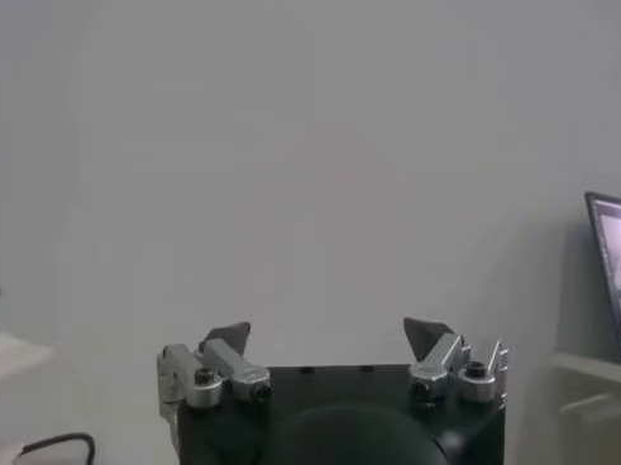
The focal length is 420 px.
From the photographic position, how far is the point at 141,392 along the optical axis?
1.795 ft

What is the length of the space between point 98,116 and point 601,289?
864 mm

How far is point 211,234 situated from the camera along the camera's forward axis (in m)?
0.59

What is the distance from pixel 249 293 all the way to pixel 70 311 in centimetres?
23.4

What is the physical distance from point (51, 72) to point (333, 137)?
40.2cm

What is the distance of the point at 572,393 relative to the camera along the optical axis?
26.99 inches

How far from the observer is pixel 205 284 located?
584mm

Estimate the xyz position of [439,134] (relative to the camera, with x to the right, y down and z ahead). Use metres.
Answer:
(0.213, -0.161, 0.686)

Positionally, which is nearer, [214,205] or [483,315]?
[214,205]

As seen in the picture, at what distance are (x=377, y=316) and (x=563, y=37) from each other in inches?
23.44

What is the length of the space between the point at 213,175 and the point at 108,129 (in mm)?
154

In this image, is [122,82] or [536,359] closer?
[122,82]

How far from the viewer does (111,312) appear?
1.821 feet

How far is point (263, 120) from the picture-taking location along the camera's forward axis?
24.56 inches

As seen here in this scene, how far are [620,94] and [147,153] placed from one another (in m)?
0.82

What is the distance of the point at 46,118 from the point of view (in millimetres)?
568

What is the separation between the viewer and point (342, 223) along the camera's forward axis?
0.64m

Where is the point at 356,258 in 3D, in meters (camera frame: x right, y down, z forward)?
(0.070, 0.040, 0.637)

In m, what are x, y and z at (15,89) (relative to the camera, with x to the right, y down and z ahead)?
(-0.395, -0.192, 0.564)

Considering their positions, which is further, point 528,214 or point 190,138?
point 528,214

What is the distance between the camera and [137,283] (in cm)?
56.7
